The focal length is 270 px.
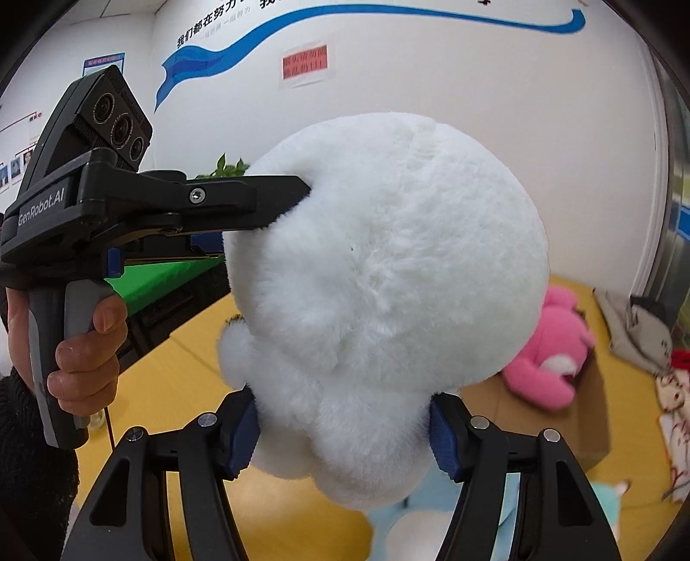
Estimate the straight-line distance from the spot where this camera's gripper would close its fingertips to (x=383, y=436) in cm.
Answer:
4.7

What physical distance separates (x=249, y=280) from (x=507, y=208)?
0.097 meters

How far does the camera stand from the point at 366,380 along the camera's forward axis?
0.088 meters

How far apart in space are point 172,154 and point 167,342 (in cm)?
166.0

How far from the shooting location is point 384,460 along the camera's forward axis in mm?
87

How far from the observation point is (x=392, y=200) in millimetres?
77

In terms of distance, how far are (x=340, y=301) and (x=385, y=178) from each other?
0.042 meters

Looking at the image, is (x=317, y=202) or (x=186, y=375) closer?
(x=317, y=202)

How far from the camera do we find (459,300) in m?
0.076

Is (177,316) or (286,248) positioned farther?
(177,316)

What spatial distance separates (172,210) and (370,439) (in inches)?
4.04

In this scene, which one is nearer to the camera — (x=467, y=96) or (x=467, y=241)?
(x=467, y=241)

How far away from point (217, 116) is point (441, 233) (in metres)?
1.573

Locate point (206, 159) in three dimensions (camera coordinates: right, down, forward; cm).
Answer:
(-79.7, -82.2, 126.7)

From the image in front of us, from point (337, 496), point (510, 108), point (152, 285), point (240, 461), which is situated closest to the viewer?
point (240, 461)

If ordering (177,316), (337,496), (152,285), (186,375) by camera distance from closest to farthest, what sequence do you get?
(337,496) < (186,375) < (152,285) < (177,316)

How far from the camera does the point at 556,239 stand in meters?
0.650

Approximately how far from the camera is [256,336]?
0.330ft

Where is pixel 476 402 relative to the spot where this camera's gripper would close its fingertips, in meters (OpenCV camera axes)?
(0.206, 0.123, 0.215)

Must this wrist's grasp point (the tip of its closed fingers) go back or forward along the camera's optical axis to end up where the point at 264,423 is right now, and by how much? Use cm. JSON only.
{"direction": "back", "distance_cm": 3.2}

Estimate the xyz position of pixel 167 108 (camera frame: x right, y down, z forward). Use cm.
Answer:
(-126.2, -138.0, 123.6)

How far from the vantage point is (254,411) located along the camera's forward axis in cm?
9.3

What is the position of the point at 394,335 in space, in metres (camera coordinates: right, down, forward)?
(0.017, 0.012, 0.082)

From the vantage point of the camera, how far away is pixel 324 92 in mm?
797

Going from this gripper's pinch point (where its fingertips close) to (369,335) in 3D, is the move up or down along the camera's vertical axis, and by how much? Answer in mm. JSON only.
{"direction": "up", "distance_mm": 24}

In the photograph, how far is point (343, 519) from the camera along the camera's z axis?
0.225m

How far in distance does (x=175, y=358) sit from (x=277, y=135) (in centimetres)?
100.4
